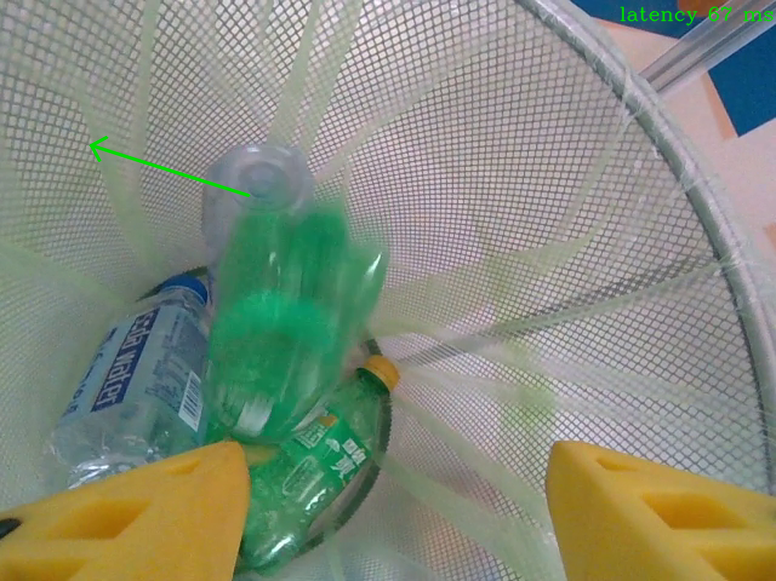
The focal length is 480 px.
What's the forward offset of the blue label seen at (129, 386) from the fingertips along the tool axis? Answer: Close to 11.1cm.
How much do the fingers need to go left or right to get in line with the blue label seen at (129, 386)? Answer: 12.4cm to the left or so.
